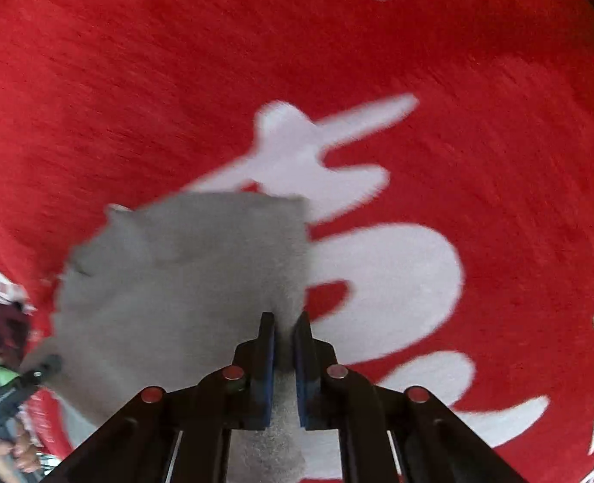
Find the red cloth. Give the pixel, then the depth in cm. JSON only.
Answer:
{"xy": [117, 89], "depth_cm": 12.4}

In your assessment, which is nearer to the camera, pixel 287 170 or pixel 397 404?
pixel 397 404

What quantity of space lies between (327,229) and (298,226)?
0.66 inches

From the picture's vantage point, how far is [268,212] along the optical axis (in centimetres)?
15.9

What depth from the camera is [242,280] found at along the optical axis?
150 mm

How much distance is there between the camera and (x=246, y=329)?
0.139 m

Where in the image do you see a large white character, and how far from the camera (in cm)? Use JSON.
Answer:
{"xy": [397, 270], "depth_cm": 12.7}

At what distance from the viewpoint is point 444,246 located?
0.398 ft

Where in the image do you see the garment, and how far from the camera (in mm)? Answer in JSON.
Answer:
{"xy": [169, 287], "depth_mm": 172}

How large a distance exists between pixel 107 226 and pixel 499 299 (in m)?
0.324

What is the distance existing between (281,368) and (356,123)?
0.144 metres

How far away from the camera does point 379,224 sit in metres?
0.135

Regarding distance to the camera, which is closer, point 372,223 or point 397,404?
point 397,404

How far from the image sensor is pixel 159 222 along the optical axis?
0.192 m

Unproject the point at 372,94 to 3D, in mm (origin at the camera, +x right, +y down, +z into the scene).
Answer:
(49, -94, 145)

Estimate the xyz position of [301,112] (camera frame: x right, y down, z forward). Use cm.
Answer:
(0.4, -8.6, 16.3)

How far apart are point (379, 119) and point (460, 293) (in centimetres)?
10.9

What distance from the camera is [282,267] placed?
0.473 feet

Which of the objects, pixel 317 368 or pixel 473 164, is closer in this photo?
pixel 317 368

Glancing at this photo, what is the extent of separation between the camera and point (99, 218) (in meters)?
0.218
